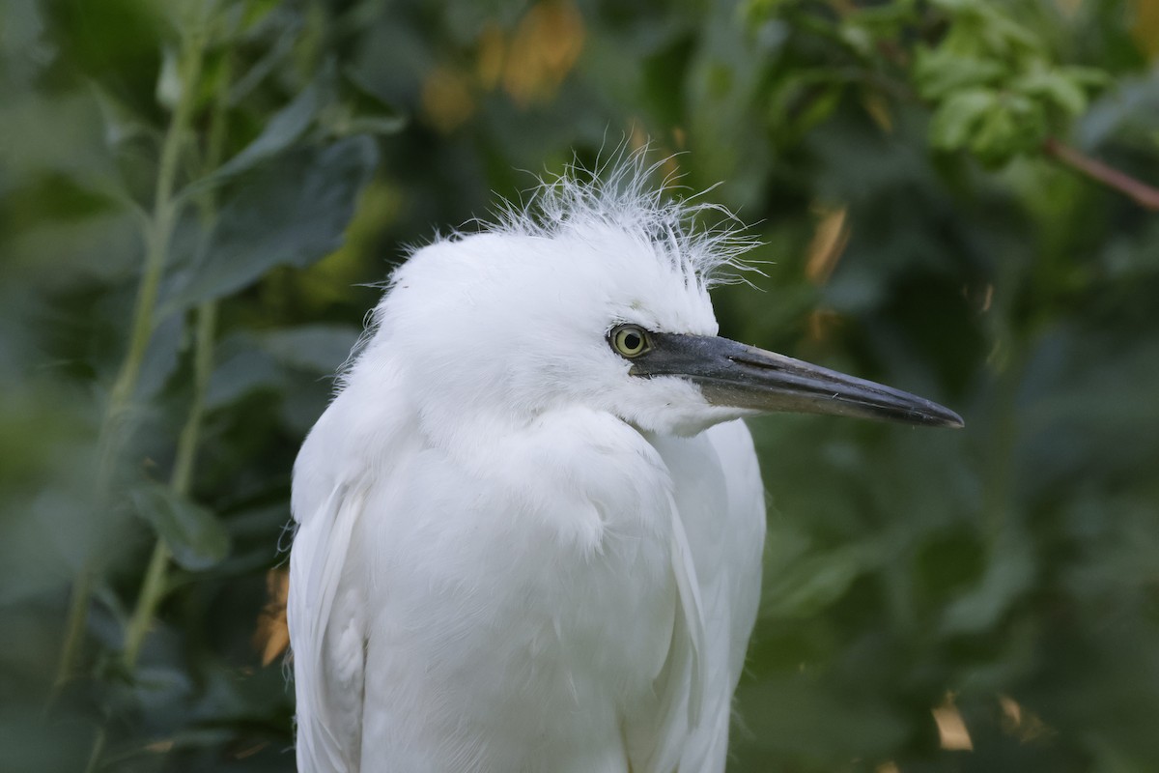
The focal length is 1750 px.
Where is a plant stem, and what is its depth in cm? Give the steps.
Pixel: (137, 336)
Opposite edges: (48, 702), (197, 30)
Apparent size = √((197 − 48)² + (702 − 30)²) = 688 px
Physical size ≈ 18.4 cm
Distance = focal length × physical size / apparent size = 1750 × 18.4 / 688 = 46.8 cm
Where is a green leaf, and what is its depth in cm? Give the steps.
Pixel: (280, 219)
Opposite edges: (162, 312), (373, 145)
Apparent size = √((373 − 162)² + (312 − 145)²) = 269 px
Physical size ≈ 7.2 cm
Distance = focal length × physical size / apparent size = 1750 × 7.2 / 269 = 46.8 cm
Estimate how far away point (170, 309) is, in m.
0.465
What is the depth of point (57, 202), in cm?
47.0
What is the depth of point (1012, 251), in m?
0.556
